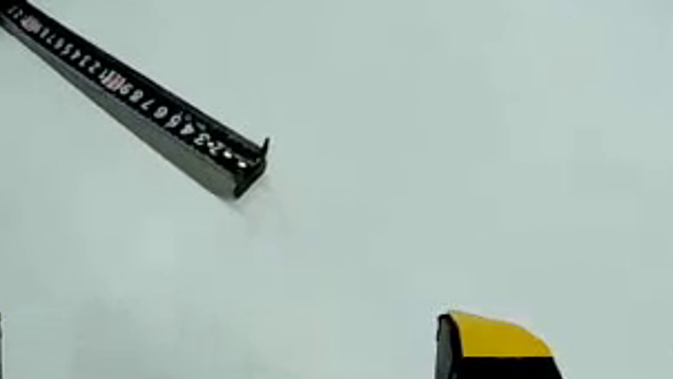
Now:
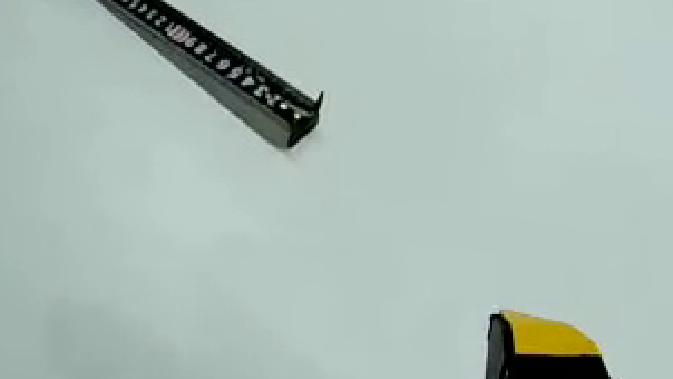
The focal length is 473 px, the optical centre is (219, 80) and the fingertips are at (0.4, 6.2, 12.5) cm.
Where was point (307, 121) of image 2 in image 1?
[254, 169]
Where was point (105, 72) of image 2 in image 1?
[39, 126]
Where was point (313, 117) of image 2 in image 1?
[259, 164]
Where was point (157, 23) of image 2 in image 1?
[90, 70]
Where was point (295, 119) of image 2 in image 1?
[240, 168]
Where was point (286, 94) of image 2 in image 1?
[229, 141]
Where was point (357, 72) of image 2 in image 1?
[305, 108]
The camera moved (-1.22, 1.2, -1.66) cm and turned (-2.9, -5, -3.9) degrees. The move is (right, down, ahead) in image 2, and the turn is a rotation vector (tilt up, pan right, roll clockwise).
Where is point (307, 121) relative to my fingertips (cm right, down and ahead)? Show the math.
Same point in image 1: (254, 169)
Lens distortion: small
Corrected for the turn = (254, 169) rotated by (2.9, 5, 3.9) degrees = (290, 149)
Parallax in y = 149 - 121 = 28 px
Pixels from centre = 149 - 80 = 69 px
Depth = (focal length × move down - pixels from centre × move ahead) / parallax = (473 × 1.2 - 69 × (-1.66)) / 28 = (567.6 - (-114.54)) / 28 = 682.14 / 28 = 24.4 cm
Right of the camera = (x - centre x) × depth / focal length = (307 - 219) × 24.4 / 473 = 4.5 cm
Down from the camera = (y - centre y) × depth / focal length = (121 - 80) × 24.4 / 473 = 2.1 cm
From the fingertips = (right, down, depth) - fingertips = (4.5, 2.1, 24.4) - (0.4, 6.2, 12.5) = (4.1, -4.1, 11.9) cm
Is that point where the fingertips would close? no
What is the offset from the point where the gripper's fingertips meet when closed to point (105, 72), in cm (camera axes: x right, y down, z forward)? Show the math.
Same point in image 1: (39, 126)
Lens distortion: too large to triangulate
Estimated depth ≈ 28.9 cm
Right of the camera = (x - centre x) × depth / focal length = (105 - 219) × 28.9 / 473 = -7.0 cm
Down from the camera = (y - centre y) × depth / focal length = (72 - 80) × 28.9 / 473 = -0.5 cm
From the fingertips = (right, down, depth) - fingertips = (-7.0, -0.5, 28.9) - (0.4, 6.2, 12.5) = (-7.4, -6.7, 16.4) cm
Is that point where the fingertips would close? no
